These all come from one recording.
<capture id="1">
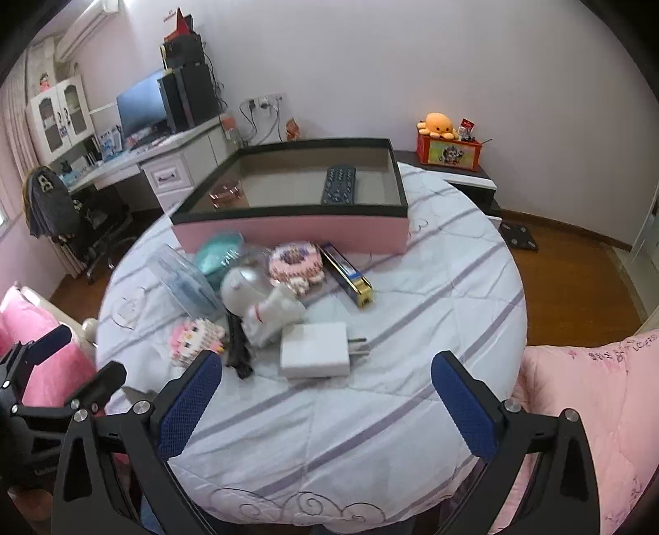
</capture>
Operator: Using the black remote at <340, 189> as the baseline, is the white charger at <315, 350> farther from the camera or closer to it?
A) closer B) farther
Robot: A) closer
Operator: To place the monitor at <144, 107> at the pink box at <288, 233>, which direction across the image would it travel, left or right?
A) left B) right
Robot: B) right
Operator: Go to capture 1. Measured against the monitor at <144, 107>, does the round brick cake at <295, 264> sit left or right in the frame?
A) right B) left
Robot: A) right
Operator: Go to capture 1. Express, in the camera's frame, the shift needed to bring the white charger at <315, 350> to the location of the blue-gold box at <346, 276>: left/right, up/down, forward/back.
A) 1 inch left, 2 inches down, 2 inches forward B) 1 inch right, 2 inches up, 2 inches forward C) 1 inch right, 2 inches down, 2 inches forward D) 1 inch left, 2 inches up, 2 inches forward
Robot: B) 1 inch right, 2 inches up, 2 inches forward
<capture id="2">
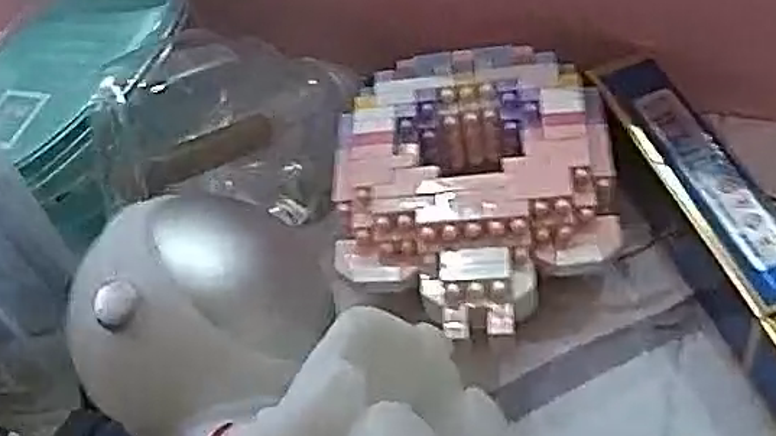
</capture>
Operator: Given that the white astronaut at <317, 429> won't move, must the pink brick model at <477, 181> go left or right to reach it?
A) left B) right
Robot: A) left
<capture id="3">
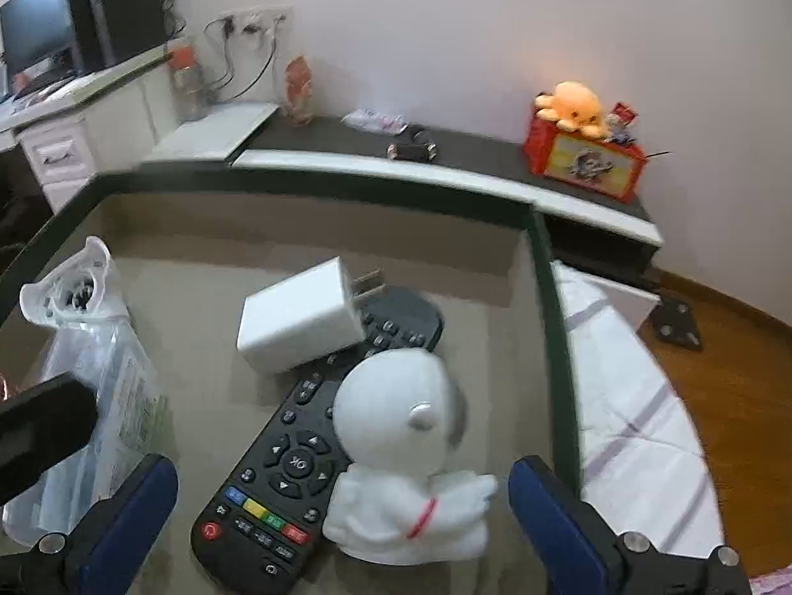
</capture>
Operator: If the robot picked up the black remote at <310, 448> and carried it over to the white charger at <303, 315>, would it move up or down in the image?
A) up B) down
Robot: A) up
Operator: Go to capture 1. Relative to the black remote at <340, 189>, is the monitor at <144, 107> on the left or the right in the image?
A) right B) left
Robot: B) left
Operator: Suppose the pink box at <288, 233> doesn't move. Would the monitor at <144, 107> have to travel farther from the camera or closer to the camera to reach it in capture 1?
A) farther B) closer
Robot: B) closer
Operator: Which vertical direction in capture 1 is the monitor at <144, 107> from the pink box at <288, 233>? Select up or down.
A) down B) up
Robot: B) up
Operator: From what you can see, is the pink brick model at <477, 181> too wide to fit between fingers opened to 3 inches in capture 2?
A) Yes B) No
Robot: B) No
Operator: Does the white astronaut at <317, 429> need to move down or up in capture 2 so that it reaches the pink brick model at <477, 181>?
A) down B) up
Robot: B) up
